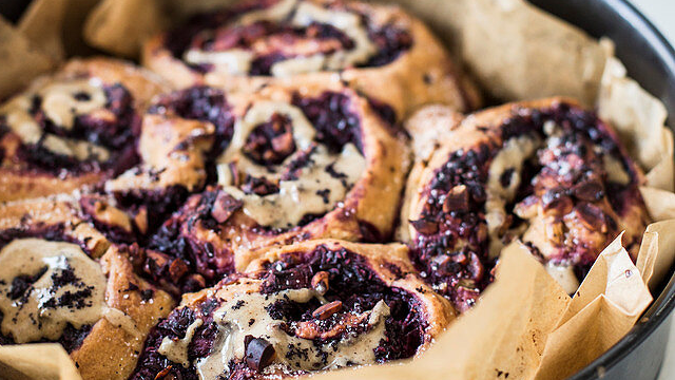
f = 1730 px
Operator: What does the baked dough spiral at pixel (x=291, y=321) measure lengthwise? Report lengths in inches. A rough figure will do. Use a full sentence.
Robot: The real-world length of the baked dough spiral at pixel (x=291, y=321) comes to approximately 3 inches.
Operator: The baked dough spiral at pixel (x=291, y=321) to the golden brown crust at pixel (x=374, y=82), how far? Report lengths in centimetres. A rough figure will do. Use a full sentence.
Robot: From the baked dough spiral at pixel (x=291, y=321) to the golden brown crust at pixel (x=374, y=82) it is 12 centimetres.
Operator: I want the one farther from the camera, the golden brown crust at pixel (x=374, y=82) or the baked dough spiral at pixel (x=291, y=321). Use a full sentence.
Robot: Comparing how far the golden brown crust at pixel (x=374, y=82) and the baked dough spiral at pixel (x=291, y=321) are from the camera, the farther is the golden brown crust.
